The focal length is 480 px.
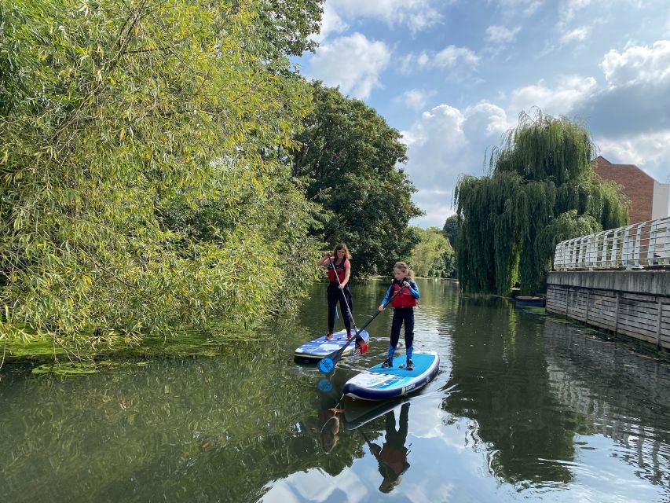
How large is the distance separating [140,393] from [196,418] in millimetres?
1217

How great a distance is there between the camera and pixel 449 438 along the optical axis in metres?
5.04

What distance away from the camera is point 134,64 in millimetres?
5039

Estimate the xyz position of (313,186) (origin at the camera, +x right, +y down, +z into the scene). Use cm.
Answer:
(-127, -387, 2892)

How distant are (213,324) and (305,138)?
20339 mm

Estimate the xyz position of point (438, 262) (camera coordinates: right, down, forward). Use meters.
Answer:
(17.02, 1.74, 79.56)

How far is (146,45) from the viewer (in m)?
5.14

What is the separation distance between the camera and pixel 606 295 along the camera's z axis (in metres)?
14.1

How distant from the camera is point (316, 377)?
7293 millimetres

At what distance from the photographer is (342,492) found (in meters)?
3.85

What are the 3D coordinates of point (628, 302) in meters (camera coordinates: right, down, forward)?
(7.60, 1.31, 12.54)

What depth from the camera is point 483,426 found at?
543 centimetres

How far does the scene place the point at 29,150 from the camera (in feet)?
15.7

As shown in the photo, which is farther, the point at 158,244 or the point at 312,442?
the point at 158,244

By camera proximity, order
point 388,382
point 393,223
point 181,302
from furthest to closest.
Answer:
point 393,223 → point 181,302 → point 388,382

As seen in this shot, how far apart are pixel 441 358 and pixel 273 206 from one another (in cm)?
662

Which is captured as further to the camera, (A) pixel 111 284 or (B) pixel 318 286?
(B) pixel 318 286

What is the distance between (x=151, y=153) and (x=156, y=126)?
13.4 inches

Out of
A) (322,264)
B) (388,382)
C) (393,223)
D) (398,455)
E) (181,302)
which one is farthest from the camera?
(393,223)

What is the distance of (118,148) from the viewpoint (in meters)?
5.15

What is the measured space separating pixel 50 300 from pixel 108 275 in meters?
1.39

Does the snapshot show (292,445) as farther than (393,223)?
No

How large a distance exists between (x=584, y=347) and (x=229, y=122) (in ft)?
31.0
